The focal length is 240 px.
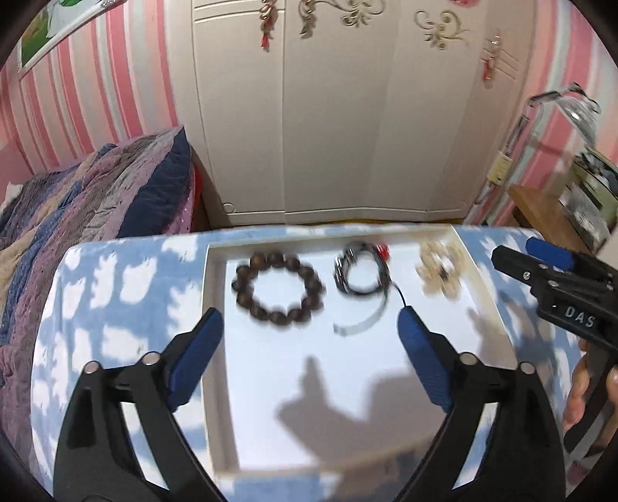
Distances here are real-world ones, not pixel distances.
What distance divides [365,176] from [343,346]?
96.5cm

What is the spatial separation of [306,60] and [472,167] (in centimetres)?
98.8

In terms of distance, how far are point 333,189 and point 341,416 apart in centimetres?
102.1

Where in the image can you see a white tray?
[216, 348]

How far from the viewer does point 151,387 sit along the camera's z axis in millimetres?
54

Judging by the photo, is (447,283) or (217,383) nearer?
(217,383)

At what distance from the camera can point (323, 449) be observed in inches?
6.27

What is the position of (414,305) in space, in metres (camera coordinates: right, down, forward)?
(0.126, 0.070, 0.258)

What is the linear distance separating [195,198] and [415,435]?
3.150 feet

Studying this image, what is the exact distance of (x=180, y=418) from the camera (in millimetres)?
162

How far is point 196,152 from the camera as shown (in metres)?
0.86

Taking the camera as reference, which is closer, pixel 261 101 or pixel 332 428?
pixel 332 428

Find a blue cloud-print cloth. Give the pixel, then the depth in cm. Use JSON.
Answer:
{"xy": [116, 294], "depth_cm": 23.1}

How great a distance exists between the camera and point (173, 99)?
1101mm

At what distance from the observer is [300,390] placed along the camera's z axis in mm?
196

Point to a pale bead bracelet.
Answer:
(440,272)

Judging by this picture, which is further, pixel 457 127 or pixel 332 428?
pixel 457 127

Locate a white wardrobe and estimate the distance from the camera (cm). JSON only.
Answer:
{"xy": [332, 116], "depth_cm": 81.8}

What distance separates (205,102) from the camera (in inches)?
27.72

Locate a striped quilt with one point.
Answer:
(89, 200)

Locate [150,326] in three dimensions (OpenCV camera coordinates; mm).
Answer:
(-178, 90, 215)

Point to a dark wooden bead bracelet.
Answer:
[275, 287]

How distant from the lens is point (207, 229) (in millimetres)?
1128
